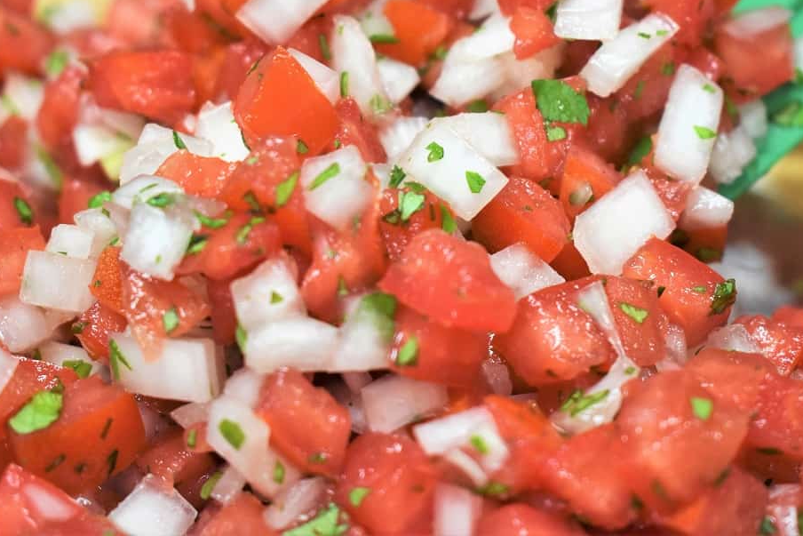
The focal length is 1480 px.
Prompt: What is the real-world size of the diced white onion located at (688, 125) at its longest?
Response: 0.5 inches

Prompt: Give your best guess for how wide the diced tomato located at (676, 438) is.
Response: 0.5 inches

Prompt: How far is the diced tomato located at (676, 438) from where the picture was taken?
(a) 5.5 inches
(b) 3.6 inches
Response: a

Prompt: Give the depth of the glossy tomato piece located at (450, 284) relative to the camera.
(a) 11.1 inches
(b) 21.5 inches
(c) 41.7 inches
(d) 5.8 inches
Response: d

